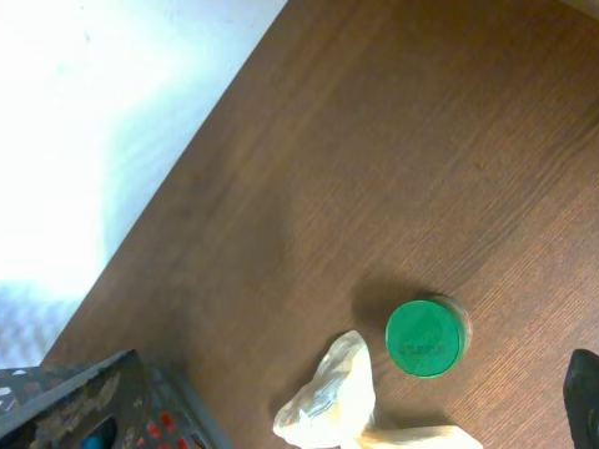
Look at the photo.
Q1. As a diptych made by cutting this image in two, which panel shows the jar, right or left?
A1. Right.

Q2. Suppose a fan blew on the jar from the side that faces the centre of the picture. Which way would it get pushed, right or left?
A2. Right.

